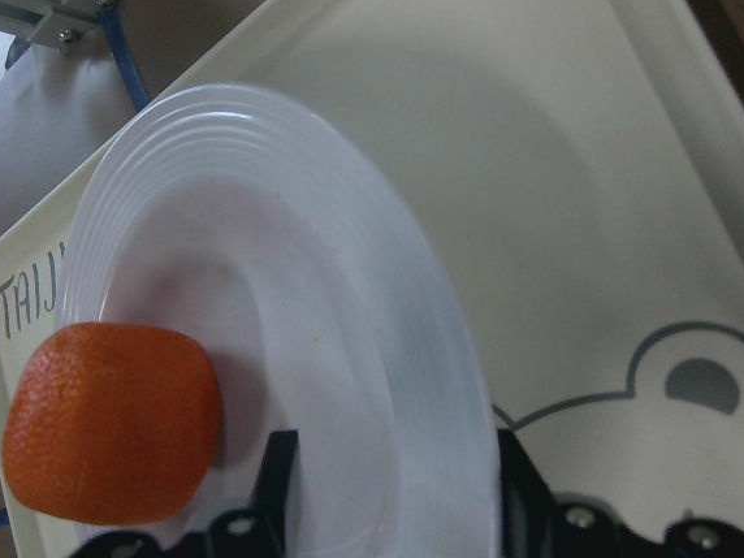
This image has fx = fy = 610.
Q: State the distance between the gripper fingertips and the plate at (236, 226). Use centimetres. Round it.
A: I estimate 10 centimeters.
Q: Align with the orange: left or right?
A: Pretty sure it's left.
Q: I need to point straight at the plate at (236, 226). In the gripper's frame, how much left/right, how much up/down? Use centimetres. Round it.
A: Go 5 centimeters left and 6 centimeters up.
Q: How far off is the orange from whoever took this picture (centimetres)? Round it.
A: Depth: 20 centimeters.
